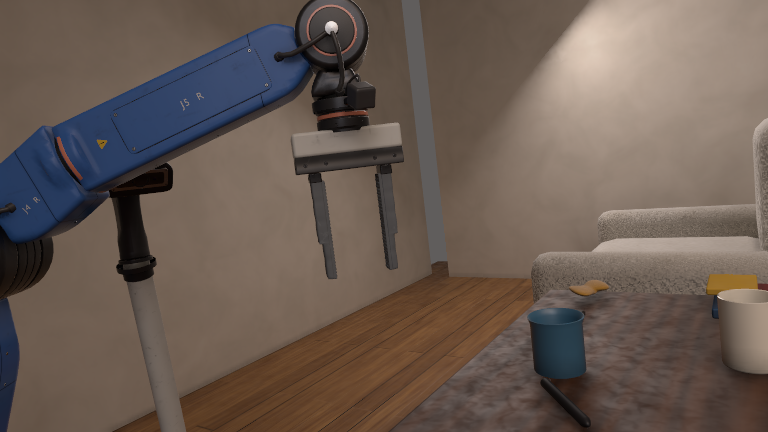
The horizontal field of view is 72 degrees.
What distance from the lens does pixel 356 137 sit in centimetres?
62.6

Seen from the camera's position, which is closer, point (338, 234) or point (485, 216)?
point (338, 234)

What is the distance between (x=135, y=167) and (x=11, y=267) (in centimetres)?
17.7

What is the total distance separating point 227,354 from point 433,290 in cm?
207.4

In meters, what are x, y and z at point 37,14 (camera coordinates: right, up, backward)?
(-1.641, 0.955, -2.521)

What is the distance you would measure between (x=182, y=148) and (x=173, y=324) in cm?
270.0

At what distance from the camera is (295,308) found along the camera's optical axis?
3.858 m

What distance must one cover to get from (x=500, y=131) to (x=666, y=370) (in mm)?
4084

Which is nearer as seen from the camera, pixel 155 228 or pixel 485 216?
pixel 155 228

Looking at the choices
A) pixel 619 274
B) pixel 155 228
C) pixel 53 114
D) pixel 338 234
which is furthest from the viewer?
pixel 338 234

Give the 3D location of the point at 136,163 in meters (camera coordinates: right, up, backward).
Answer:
(-0.279, 0.059, -0.601)

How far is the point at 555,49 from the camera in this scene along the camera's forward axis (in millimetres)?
4425

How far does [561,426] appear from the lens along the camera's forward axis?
0.746 metres

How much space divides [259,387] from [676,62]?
3705mm

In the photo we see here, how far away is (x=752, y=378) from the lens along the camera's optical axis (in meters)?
0.818

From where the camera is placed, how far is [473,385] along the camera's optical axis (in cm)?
91.0

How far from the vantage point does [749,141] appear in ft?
12.420

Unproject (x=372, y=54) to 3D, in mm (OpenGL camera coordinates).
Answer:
(-104, 1458, -4804)

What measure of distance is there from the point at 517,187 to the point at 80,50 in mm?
3492

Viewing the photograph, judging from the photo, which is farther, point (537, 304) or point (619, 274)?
point (619, 274)

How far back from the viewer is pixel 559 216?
4.611m

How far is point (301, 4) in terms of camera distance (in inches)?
159.46

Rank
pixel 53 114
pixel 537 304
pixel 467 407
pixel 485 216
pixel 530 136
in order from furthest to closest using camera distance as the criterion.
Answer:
pixel 485 216
pixel 530 136
pixel 53 114
pixel 537 304
pixel 467 407
